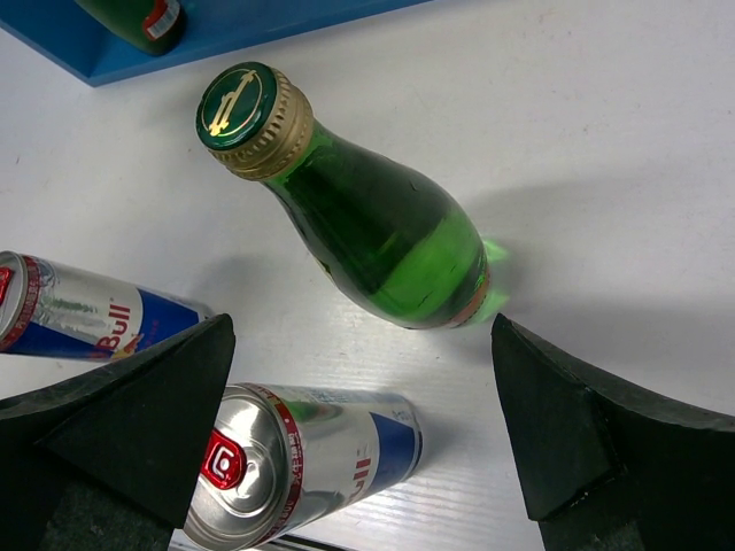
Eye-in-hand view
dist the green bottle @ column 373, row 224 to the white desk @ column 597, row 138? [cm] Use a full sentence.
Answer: The segment joining the green bottle @ column 373, row 224 and the white desk @ column 597, row 138 has a length of 17.9 centimetres.
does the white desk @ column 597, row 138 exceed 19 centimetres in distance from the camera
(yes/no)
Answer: yes
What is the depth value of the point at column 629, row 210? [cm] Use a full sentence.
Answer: From the viewpoint of this photo, the point at column 629, row 210 is 24.3 centimetres away.
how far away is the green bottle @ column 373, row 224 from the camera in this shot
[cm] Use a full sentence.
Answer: Relative to the camera, the green bottle @ column 373, row 224 sits at a depth of 15.1 centimetres.
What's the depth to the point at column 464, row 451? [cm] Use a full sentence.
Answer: From where the picture was taken, the point at column 464, row 451 is about 24.6 centimetres away.
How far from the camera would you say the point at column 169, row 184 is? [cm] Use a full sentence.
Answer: The z-distance from the camera to the point at column 169, row 184 is 39.9 centimetres.
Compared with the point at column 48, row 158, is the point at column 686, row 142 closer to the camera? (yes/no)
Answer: yes
